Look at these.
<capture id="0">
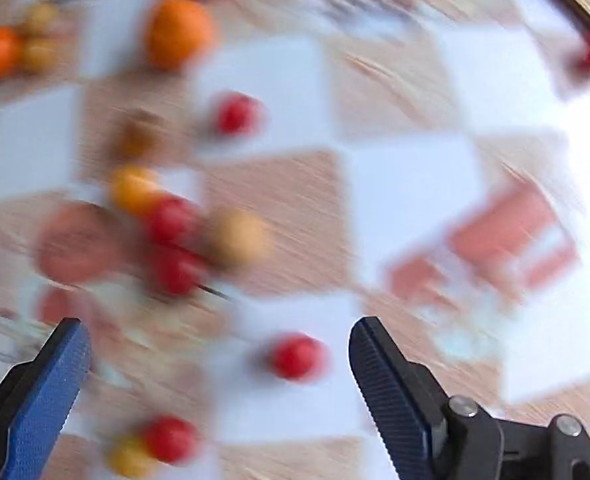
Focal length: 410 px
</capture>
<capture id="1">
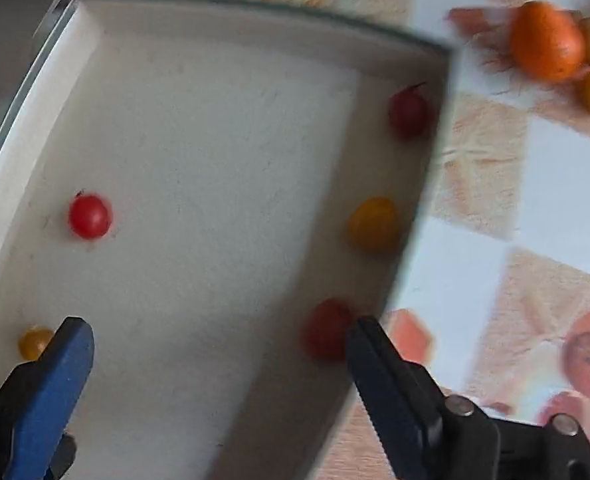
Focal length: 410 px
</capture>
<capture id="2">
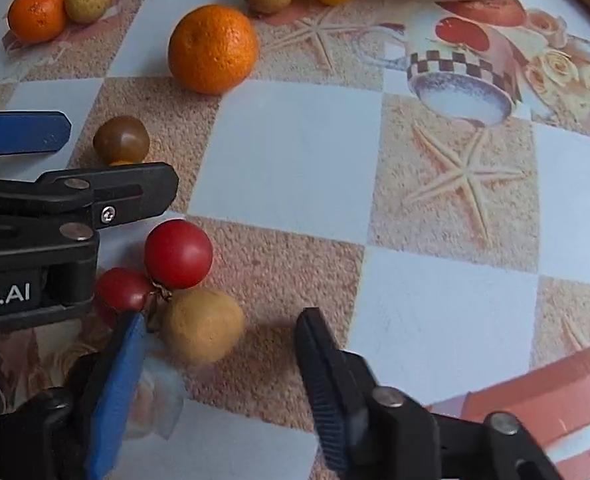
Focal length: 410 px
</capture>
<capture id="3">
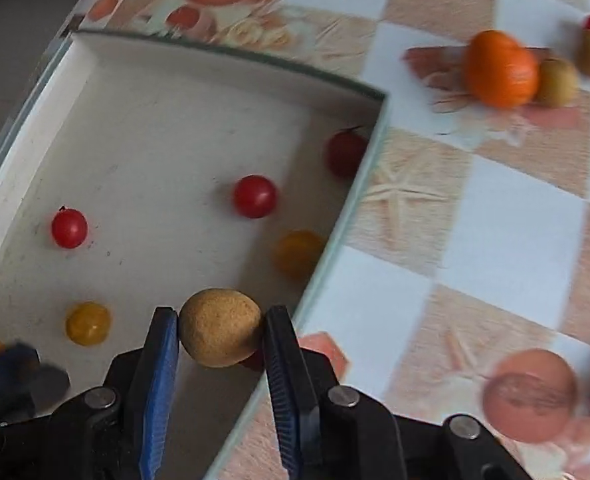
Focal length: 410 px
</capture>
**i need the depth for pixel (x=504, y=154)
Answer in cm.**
Looks like 17.6 cm.

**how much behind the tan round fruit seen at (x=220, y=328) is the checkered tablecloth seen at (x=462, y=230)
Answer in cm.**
Just about 5.8 cm.

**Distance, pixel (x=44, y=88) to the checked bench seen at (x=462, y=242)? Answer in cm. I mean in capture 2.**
They're about 21.1 cm apart.

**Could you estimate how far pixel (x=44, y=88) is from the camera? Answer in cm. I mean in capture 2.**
Approximately 17.7 cm.

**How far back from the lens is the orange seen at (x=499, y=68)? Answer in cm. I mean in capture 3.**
Depth: 15.4 cm.

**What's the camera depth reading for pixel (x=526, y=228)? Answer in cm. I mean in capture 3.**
That's 16.7 cm.

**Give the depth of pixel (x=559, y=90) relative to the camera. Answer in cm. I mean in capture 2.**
14.7 cm, roughly.

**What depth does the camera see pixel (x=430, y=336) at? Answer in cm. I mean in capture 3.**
About 16.7 cm.

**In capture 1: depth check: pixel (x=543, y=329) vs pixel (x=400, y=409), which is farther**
Pixel (x=543, y=329) is further away.

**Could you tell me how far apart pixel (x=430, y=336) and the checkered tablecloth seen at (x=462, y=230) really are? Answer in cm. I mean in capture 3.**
4.8 cm or so.

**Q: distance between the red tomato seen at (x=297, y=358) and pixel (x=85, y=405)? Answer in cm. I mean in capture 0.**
I'd say 10.6 cm.

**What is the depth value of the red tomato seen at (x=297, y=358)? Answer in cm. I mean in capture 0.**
Somewhere near 15.3 cm.

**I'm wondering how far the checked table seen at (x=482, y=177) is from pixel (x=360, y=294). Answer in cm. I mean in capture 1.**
The distance is about 7.3 cm.

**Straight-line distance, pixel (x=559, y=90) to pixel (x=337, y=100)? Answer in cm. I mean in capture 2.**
I get 10.6 cm.

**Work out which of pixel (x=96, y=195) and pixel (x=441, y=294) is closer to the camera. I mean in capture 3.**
Pixel (x=441, y=294) is the nearer one.

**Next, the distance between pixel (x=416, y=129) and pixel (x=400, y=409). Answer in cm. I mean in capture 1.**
Best guess: 11.5 cm.

